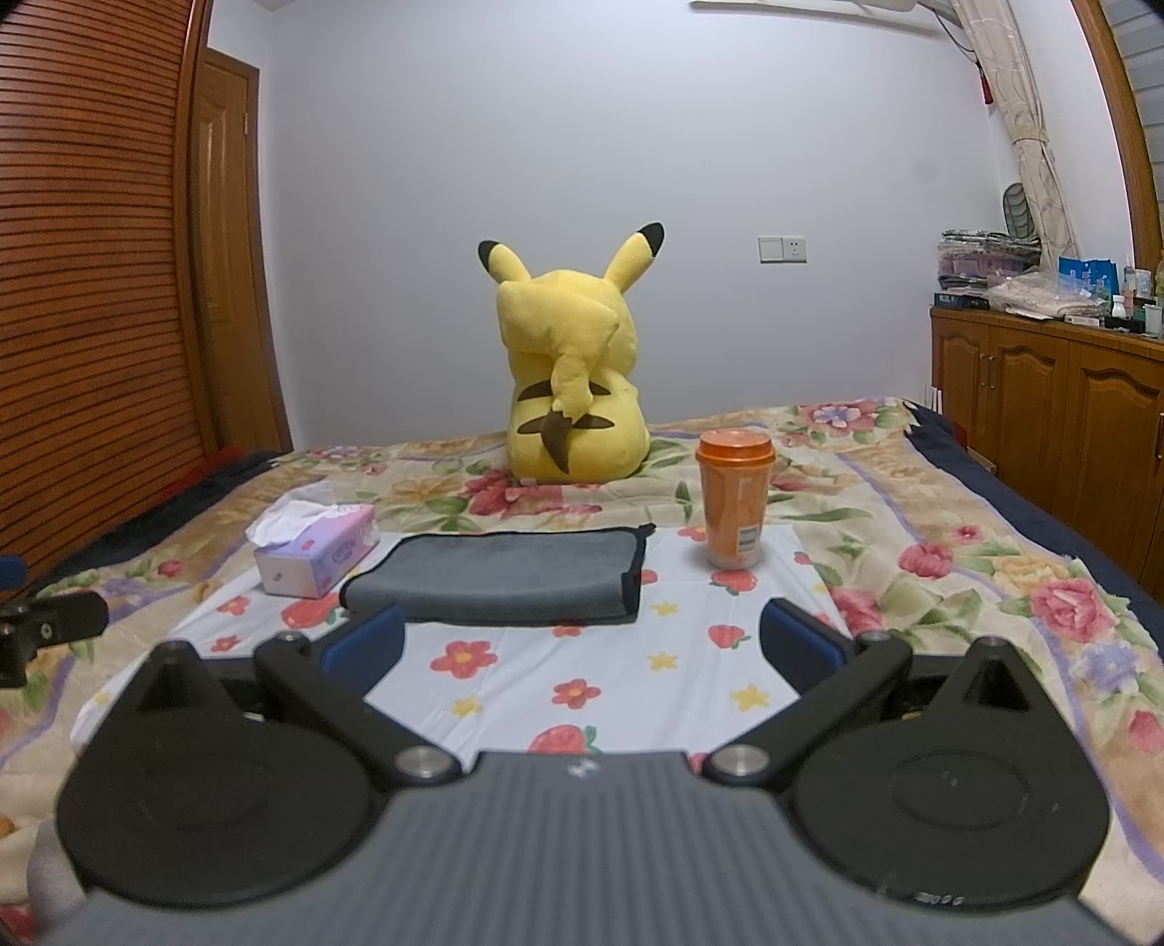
Question: To set a cup down as far from the pink tissue box at pixel (305, 566) as possible, which side of the image should it go on, right or left?
Answer: right

Question: Pulled directly away from the camera, would the yellow plush toy lead the way ahead of the orange cup?
Answer: yes

Question: Towing the orange cup and the yellow plush toy away from the lens together, is the yellow plush toy the trailing one?
Answer: no

